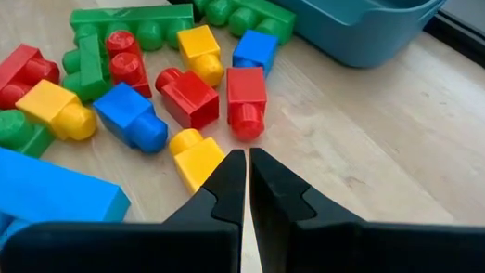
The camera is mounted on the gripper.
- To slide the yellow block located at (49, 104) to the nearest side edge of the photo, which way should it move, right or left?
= left
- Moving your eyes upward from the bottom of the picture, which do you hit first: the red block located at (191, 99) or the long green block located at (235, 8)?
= the red block
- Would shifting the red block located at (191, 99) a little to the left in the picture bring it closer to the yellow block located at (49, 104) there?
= yes
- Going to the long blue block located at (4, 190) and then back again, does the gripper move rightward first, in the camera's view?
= no
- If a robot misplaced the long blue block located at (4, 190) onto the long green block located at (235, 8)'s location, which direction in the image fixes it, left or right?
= left
